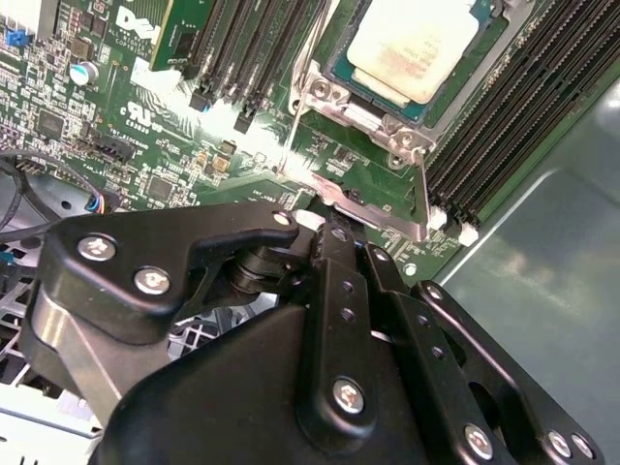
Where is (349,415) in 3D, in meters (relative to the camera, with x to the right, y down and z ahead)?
(0.006, 0.029, 0.059)

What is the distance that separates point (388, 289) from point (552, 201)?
116 millimetres

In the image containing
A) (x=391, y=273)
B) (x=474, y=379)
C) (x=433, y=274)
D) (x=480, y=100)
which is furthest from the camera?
(x=433, y=274)

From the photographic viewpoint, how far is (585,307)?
0.207 metres

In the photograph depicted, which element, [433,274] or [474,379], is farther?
[433,274]

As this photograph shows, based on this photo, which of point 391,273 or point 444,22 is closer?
point 391,273

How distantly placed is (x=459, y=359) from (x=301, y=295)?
4.7 centimetres

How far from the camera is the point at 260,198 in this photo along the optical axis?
205 mm

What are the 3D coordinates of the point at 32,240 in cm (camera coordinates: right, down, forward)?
(-17.3, 0.6, 23.8)

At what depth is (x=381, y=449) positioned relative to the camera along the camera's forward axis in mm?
63

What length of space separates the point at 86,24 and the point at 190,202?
0.300 feet

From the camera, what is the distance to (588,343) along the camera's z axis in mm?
232

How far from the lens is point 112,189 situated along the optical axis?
8.06 inches

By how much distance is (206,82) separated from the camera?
0.529 ft

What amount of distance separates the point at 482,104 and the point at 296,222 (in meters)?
0.112

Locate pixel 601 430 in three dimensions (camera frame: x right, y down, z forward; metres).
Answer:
(0.213, 0.145, 0.276)

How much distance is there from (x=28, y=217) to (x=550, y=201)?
0.284 metres

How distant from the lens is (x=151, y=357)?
0.068m

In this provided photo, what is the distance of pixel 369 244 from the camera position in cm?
13.5

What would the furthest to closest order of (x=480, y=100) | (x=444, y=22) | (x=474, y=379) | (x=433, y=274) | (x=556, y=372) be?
(x=556, y=372) > (x=433, y=274) > (x=480, y=100) > (x=444, y=22) > (x=474, y=379)

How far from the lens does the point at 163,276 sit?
0.236ft

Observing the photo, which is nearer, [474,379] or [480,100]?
[474,379]

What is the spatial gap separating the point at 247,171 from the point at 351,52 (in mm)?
76
